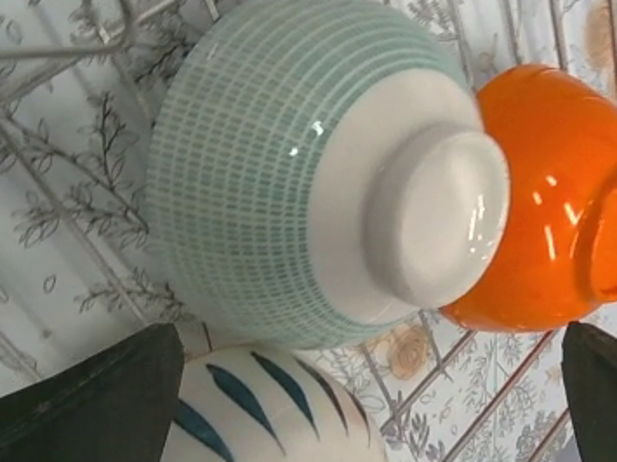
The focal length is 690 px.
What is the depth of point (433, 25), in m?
0.28
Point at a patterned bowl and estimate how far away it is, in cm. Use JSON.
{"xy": [331, 190], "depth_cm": 15.6}
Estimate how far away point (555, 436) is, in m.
0.46
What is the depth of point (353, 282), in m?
0.16
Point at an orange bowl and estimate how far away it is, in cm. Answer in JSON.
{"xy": [581, 237], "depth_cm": 24.1}
